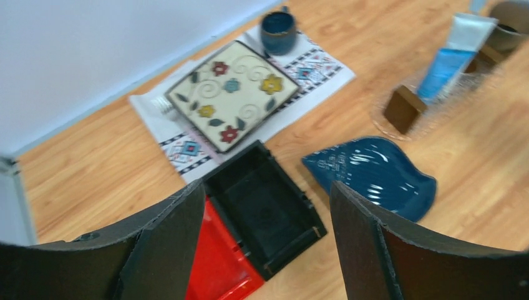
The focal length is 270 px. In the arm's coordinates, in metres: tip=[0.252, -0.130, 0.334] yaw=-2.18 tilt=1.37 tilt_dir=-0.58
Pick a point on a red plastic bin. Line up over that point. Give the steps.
Red plastic bin: at (224, 279)
Going straight down, the gripper lands at: (296, 251)
Offset right in the picture ~ -0.116 m
Offset up in the picture ~ -0.038 m
Picture right, in the arm's axes = (cos(yaw), sin(yaw)) = (cos(-2.18), sin(-2.18)) = (-0.572, -0.820)
Picture up, in the arm's axes = (-sin(yaw), cos(yaw)) = (0.820, -0.572)
Move = offset right * picture right + offset up * picture up = -0.116 * (-0.572, -0.820) + (-0.038) * (0.820, -0.572) = (0.035, 0.117) m
Goal = tip + move = (0.252, -0.130) + (0.035, 0.117) = (0.287, -0.013) m
Length of the move = sqrt(0.035**2 + 0.117**2) = 0.122 m
Lined up before the move (within 0.02 m)? 0.122 >= 0.02, so no
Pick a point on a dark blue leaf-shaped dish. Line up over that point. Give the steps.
Dark blue leaf-shaped dish: at (366, 162)
Going straight down, the gripper lands at: (296, 251)
Offset right in the picture ~ 0.125 m
Offset up in the picture ~ 0.142 m
Picture right, in the arm's axes = (cos(yaw), sin(yaw)) = (cos(-2.18), sin(-2.18)) = (-0.572, -0.820)
Picture up, in the arm's axes = (-sin(yaw), cos(yaw)) = (0.820, -0.572)
Move = offset right * picture right + offset up * picture up = 0.125 * (-0.572, -0.820) + 0.142 * (0.820, -0.572) = (0.045, -0.184) m
Goal = tip + move = (0.252, -0.130) + (0.045, -0.184) = (0.297, -0.314) m
Length of the move = sqrt(0.045**2 + (-0.184)**2) = 0.189 m
Lined up before the move (within 0.02 m)? 0.189 >= 0.02, so no
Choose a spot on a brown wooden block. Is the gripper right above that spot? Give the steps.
Brown wooden block: at (407, 107)
Going straight down, the gripper lands at: (296, 251)
Offset right in the picture ~ 0.195 m
Offset up in the picture ~ 0.218 m
Picture right, in the arm's axes = (cos(yaw), sin(yaw)) = (cos(-2.18), sin(-2.18)) = (-0.572, -0.820)
Picture up, in the arm's axes = (-sin(yaw), cos(yaw)) = (0.820, -0.572)
Move = offset right * picture right + offset up * picture up = 0.195 * (-0.572, -0.820) + 0.218 * (0.820, -0.572) = (0.067, -0.285) m
Goal = tip + move = (0.252, -0.130) + (0.067, -0.285) = (0.319, -0.415) m
Length of the move = sqrt(0.067**2 + (-0.285)**2) = 0.293 m
Lined up (within 0.02 m)? 0.293 >= 0.02, so no
